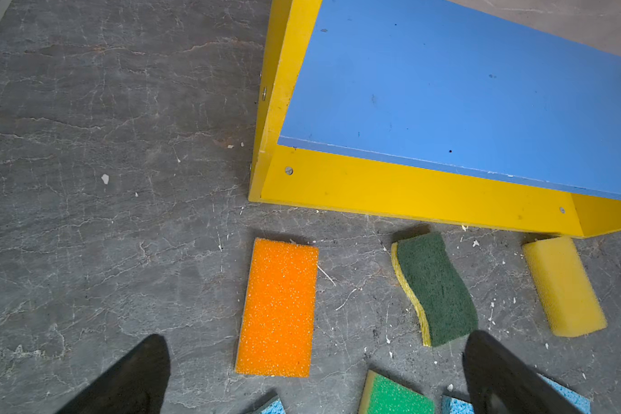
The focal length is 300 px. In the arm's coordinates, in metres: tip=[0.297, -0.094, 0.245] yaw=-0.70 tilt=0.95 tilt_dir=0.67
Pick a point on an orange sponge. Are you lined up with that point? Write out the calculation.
Orange sponge: pixel (279, 307)
Spot straight below the gripper: (254, 344)
Offset right in the picture ≈ 0.020 m
Offset up in the picture ≈ 0.030 m
Picture right, in the arm's axes = (cos(yaw), sin(yaw)) = (cos(-0.70), sin(-0.70)) = (0.765, -0.644)
Picture up, in the arm's axes = (-sin(yaw), cos(yaw)) = (0.644, 0.765)
Move = offset right × picture right + offset up × picture up = 0.020 × (0.765, -0.644) + 0.030 × (0.644, 0.765) = (0.035, 0.010) m
New position = tip + move = (0.297, -0.094) + (0.035, 0.010) = (0.332, -0.084) m
Length of the move = √(0.035² + 0.010²) = 0.036 m
Lined up (within 0.02 m)? 0.036 ≥ 0.02, so no
